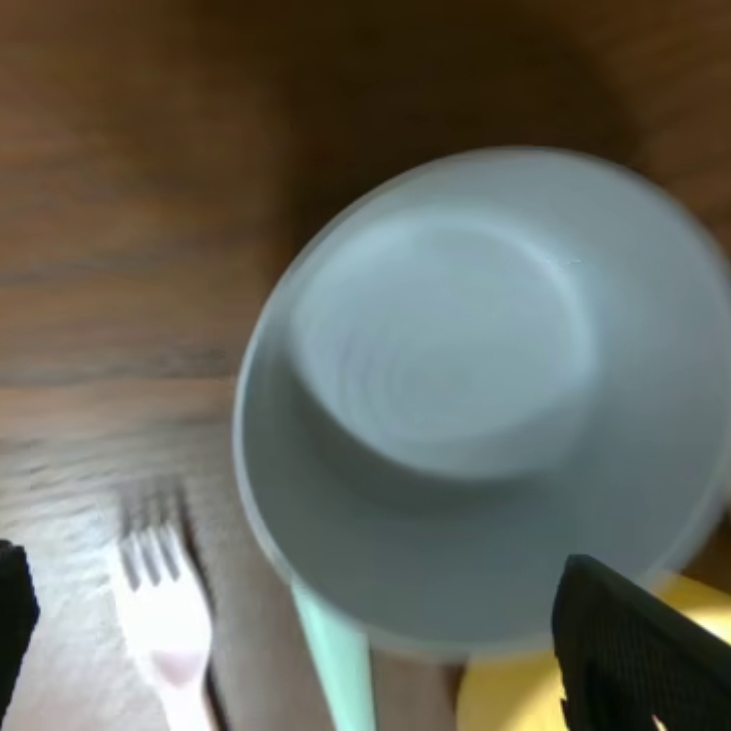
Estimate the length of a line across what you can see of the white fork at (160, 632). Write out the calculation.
Real span ≈ 2.6 cm
Edges: (126, 641), (209, 620)
Span in pixels = sqrt((209 - 126)^2 + (641 - 620)^2) = 86 px
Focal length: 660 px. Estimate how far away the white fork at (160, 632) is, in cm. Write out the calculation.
Distance from the camera = focal length * real span / span in pixels = 660 * 2.6 / 86 = 20.0 cm
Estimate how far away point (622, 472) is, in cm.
17.8
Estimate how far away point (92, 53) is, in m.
0.17
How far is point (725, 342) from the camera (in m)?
0.15
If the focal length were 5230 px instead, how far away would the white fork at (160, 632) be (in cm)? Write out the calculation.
Distance from the camera = focal length * real span / span in pixels = 5230 * 2.6 / 86 = 158.1 cm
